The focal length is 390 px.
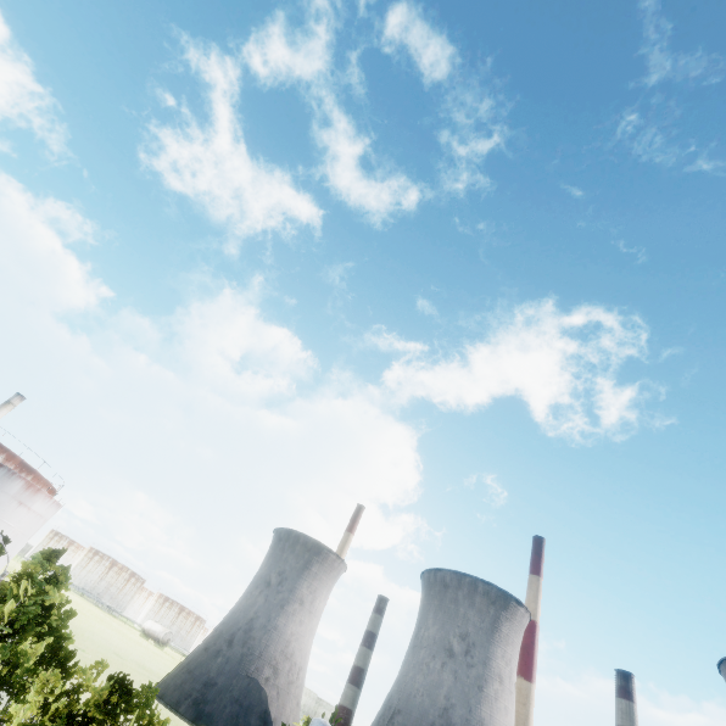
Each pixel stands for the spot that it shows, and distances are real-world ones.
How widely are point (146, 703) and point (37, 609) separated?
985cm

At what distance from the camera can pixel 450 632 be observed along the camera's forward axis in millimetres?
78643

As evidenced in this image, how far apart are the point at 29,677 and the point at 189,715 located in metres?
82.3

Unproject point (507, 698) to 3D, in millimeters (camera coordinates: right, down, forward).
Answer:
(26857, 62732, 73407)

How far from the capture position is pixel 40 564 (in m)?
26.3

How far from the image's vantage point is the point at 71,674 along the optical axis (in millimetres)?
20645

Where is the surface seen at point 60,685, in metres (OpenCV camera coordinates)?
(-15.76, 16.78, 19.99)

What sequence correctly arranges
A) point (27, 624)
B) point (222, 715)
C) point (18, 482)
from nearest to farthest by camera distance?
point (27, 624) < point (18, 482) < point (222, 715)

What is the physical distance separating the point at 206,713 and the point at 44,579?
7878 cm

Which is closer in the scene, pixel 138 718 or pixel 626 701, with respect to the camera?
pixel 138 718

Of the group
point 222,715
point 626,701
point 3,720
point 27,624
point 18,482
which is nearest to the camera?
point 3,720

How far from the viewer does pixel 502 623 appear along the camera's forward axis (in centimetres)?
7998

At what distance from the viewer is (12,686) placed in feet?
67.0

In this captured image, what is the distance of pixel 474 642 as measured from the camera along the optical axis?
7679 cm

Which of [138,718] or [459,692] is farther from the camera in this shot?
[459,692]

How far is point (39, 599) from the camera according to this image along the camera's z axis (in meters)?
25.7

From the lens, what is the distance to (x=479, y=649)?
76057 millimetres

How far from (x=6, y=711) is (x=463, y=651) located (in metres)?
77.3

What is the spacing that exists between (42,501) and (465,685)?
79.1 meters

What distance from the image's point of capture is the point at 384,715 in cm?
7302

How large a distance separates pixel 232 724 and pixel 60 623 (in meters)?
70.0

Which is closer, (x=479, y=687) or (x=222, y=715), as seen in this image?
(x=479, y=687)

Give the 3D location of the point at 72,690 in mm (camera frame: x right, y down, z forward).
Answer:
(-15566, 17531, 20586)
